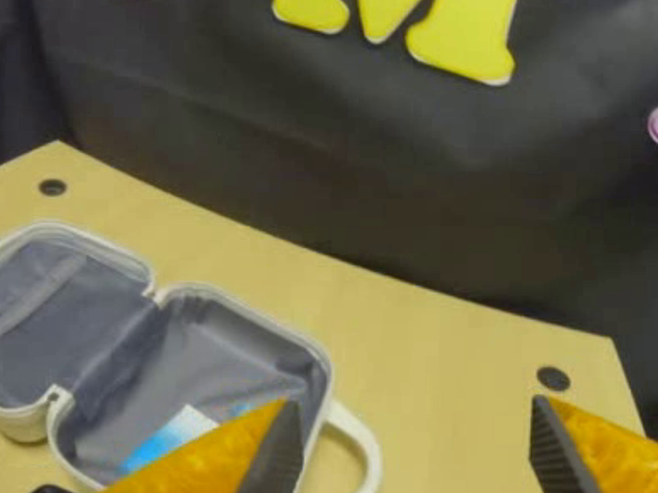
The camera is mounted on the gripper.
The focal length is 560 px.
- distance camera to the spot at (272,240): 90.6 cm.
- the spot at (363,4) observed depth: 72.4 cm.
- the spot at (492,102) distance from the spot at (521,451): 54.0 cm.
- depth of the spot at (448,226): 86.3 cm.
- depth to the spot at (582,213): 80.0 cm.
